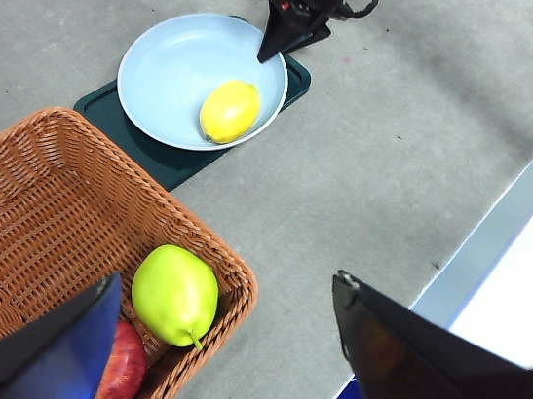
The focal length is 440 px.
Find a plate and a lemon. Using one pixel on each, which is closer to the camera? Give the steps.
Plate: at (171, 70), depth ≈ 56.5 cm
Lemon: at (231, 110), depth ≈ 47.6 cm
Comparison: 47.6 < 56.5
Closer: lemon
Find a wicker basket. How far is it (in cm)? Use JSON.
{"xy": [17, 197], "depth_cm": 46.1}
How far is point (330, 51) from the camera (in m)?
0.609
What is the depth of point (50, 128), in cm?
45.8
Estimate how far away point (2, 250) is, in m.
0.434
